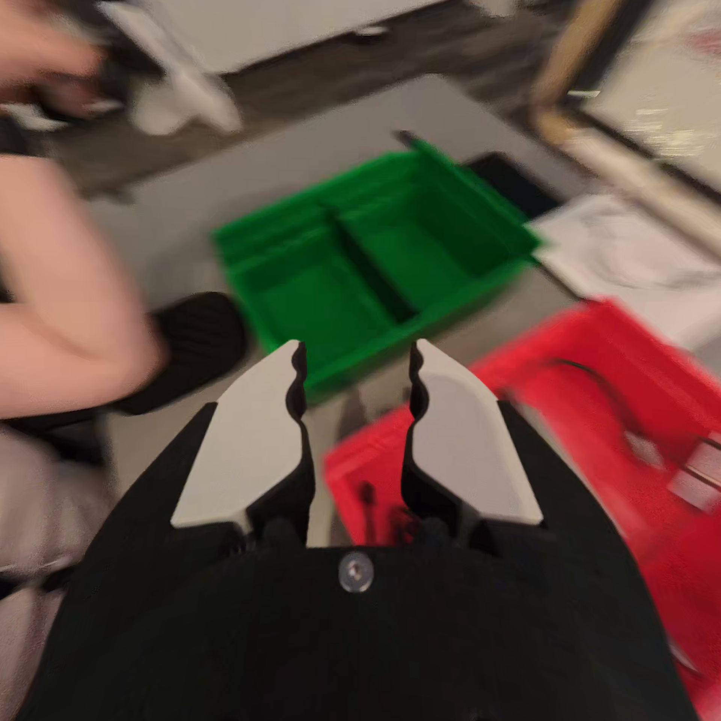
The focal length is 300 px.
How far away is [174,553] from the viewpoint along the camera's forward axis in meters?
0.06

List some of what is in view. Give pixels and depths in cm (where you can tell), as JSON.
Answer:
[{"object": "green bin", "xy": [374, 257]}, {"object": "red bin", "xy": [585, 414], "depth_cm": 31.8}]

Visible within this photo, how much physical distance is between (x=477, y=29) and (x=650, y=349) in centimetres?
326.6

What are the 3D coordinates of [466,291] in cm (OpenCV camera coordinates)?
(9.7, -6.3, 27.8)

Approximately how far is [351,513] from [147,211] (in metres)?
0.57

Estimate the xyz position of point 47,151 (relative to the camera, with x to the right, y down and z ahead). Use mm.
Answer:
(-1953, -1305, 1886)

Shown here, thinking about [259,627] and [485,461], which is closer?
[259,627]

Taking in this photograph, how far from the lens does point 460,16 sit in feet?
7.81

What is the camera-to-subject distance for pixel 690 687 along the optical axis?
0.552 ft

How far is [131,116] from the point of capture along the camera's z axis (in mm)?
1993

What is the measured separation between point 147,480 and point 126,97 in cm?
29.2

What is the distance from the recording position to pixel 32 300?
25.4 cm

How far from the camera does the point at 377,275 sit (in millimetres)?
345

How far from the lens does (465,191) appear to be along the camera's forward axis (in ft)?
1.15

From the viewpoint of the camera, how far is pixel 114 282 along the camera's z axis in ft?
0.92

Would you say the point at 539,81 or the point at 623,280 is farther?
the point at 539,81

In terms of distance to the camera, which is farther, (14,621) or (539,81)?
(539,81)

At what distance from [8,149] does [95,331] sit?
0.462 ft
